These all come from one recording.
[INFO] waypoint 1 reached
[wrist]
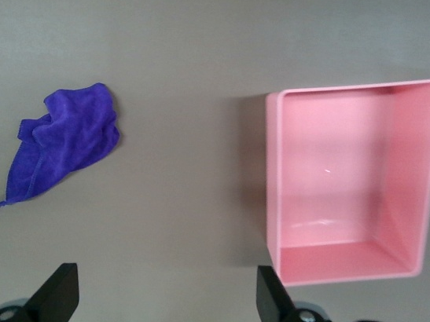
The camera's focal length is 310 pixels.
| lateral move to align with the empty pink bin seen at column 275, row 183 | 5.9 inches right. |
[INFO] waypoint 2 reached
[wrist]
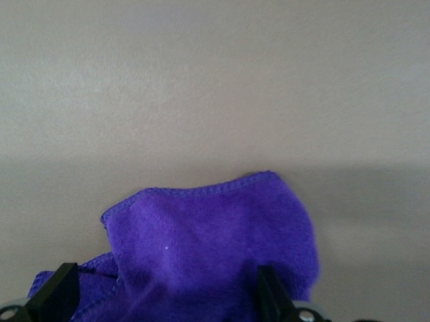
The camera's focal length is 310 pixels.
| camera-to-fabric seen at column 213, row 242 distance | 6.0 inches. |
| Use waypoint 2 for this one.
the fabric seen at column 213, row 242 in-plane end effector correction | 0.9 inches right, 0.8 inches up. |
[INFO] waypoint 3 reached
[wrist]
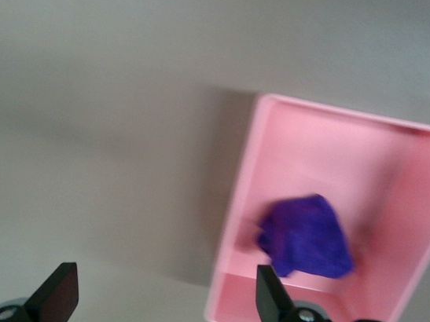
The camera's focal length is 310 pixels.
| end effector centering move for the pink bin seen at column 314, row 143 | 7.4 inches right, 2.1 inches up. |
